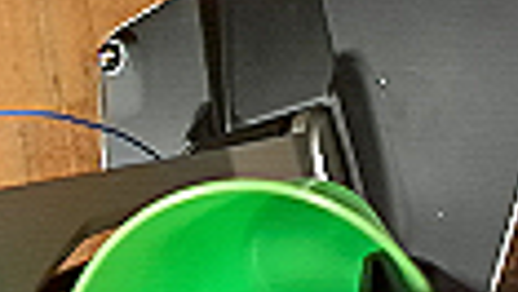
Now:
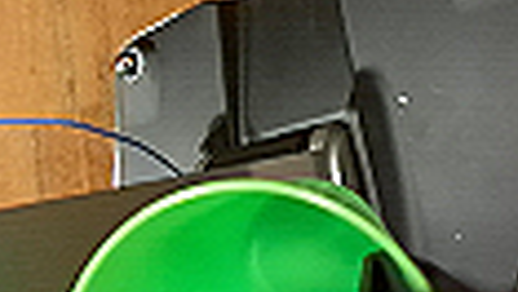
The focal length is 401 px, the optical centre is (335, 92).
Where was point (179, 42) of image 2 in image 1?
[161, 32]
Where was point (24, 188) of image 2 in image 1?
[15, 183]
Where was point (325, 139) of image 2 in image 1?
[307, 121]
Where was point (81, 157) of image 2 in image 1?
[70, 152]
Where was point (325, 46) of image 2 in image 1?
[305, 30]
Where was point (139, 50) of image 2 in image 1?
[121, 42]
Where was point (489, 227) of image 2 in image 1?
[467, 201]
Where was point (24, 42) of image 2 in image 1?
[6, 38]
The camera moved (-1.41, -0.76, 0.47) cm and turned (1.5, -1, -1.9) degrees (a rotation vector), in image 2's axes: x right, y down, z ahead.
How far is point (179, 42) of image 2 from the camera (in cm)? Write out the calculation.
In image 1: (161, 32)
Lens distortion: small
Corrected for the turn = (161, 32) rotated by (-1.5, 1, 1.9) degrees = (172, 38)
Disparity in x = 172 - 179 = -7 px, too small to triangulate
Depth: about 59.8 cm
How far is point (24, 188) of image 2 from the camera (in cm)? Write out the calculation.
In image 1: (15, 183)
Lens distortion: small
Corrected for the turn = (15, 183) rotated by (-1.5, 1, 1.9) degrees = (21, 182)
Disparity in y = 182 - 188 = -6 px, too small to triangulate
Depth: about 122.4 cm
